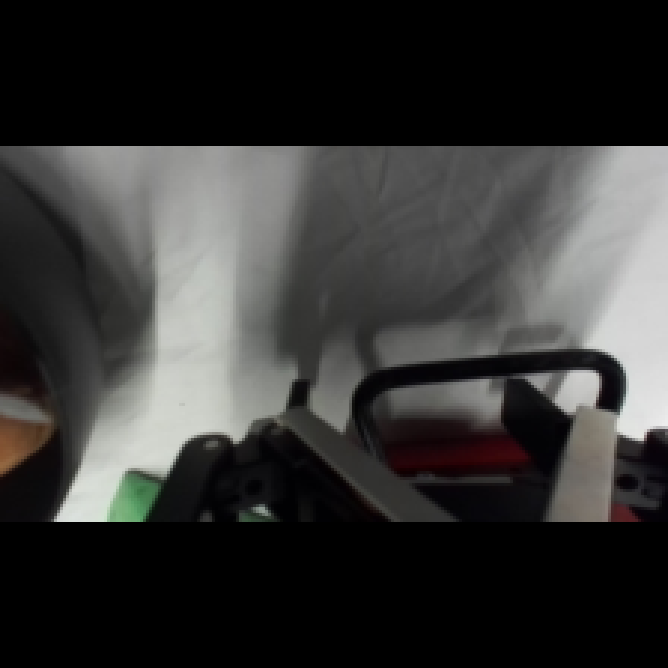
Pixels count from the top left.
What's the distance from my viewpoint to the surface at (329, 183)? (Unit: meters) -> Approximately 0.130 m
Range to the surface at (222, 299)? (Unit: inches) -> Approximately 5.8 in
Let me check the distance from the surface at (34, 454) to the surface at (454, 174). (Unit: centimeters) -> Approximately 18.1 cm
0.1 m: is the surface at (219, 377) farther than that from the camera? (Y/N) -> Y
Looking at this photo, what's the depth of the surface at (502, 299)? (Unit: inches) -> Approximately 6.0 in
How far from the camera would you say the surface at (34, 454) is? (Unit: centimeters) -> Approximately 12.8 cm
